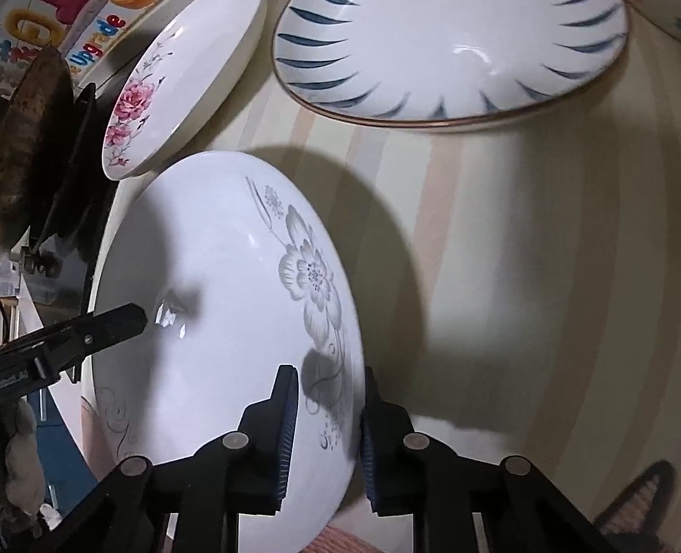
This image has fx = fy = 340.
**What's the camera's distance to the pink-rose plate at x=184, y=77?
A) 566 mm
B) 258 mm
C) 1244 mm**
B

**Camera distance of the blue-striped plate at x=452, y=22?
A) 130 mm
B) 63 mm
C) 30 mm**
A

**How far is the point at x=291, y=265 from where the picture was taken?
A) 83 mm
B) 403 mm
C) 238 mm
D) 140 mm**
D

**In terms of distance to the camera, which is greater: the point at x=295, y=306 or the point at x=103, y=461?
A) the point at x=295, y=306
B) the point at x=103, y=461**
B

**the point at x=401, y=293 further from lens than the point at x=140, y=399
A) No
B) Yes**
A

**Along the viewing direction, how far away is the point at x=393, y=241?
A) 268 mm
B) 127 mm**
B

**Could you check if the point at x=407, y=245 is closer to the camera than 60 mm?
A) Yes
B) No**
B

**How far is the point at x=295, y=306 located from the blue-striped plate at x=452, y=22?
A) 163 mm
B) 79 mm
C) 38 mm
D) 18 mm**
A

